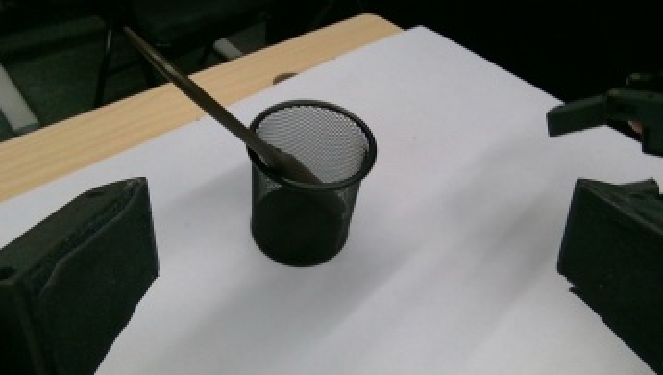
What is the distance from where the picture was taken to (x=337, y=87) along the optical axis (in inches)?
19.72

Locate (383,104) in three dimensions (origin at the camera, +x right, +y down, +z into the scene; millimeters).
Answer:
(61, -97, 491)

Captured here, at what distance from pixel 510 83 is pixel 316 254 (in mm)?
393

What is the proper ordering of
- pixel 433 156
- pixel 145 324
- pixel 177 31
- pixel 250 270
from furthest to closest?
pixel 177 31, pixel 433 156, pixel 250 270, pixel 145 324

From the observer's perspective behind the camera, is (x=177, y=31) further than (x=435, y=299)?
Yes

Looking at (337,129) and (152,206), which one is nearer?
(337,129)

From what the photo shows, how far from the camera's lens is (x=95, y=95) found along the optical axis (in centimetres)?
126.8

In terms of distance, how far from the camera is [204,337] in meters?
0.285

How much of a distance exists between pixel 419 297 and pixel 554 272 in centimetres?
13.0

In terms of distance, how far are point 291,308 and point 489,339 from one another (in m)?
0.151

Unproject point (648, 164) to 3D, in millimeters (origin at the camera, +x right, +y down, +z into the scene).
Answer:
(365, -27, 477)

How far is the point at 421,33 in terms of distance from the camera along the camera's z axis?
619 millimetres

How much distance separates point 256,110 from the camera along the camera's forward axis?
45.2 cm

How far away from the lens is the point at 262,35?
1.719m

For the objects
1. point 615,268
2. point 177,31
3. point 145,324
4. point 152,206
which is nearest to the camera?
point 615,268

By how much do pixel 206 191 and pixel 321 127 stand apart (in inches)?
4.91

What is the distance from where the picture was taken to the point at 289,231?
301mm

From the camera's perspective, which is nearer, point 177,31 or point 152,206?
point 152,206

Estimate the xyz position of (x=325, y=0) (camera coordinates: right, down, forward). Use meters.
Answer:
(-0.021, -0.668, 1.500)

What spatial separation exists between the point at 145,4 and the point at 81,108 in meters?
0.526

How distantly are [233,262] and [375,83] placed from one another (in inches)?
11.75

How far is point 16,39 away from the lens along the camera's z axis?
1531 millimetres

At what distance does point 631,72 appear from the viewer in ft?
3.293
